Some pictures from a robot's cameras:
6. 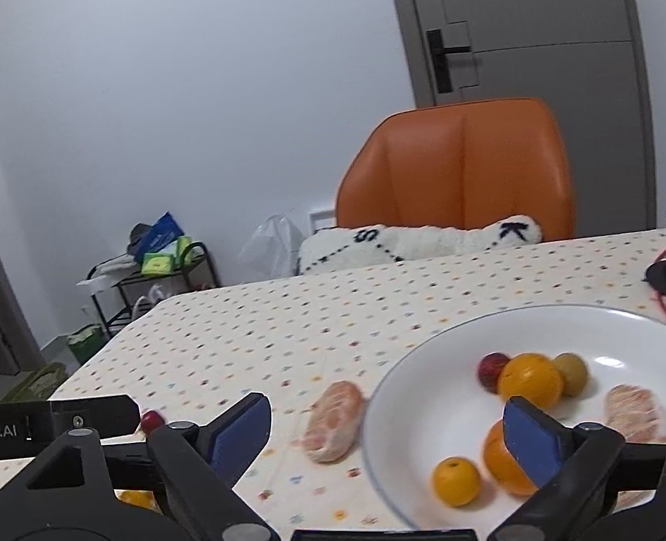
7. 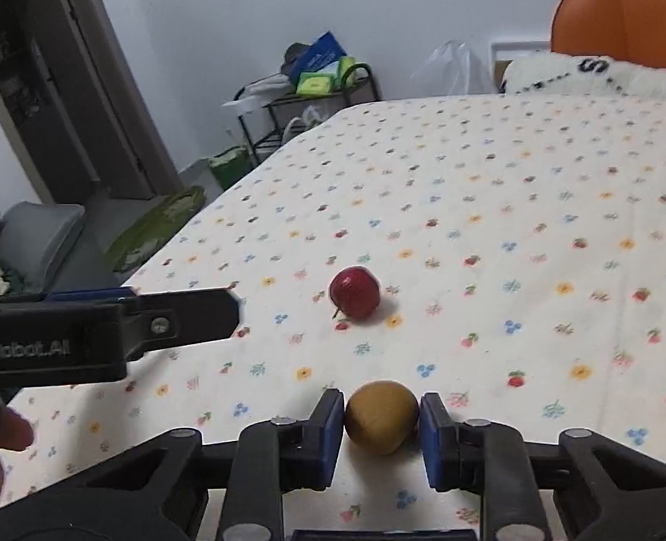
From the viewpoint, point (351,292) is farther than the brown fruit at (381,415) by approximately 0.07 m.
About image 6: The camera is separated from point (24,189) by 2.20 m.
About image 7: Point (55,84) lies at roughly 2.61 m from the camera.
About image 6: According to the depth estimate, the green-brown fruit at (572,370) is 0.24 m from the camera.
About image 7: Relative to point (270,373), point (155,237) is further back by 2.08 m.
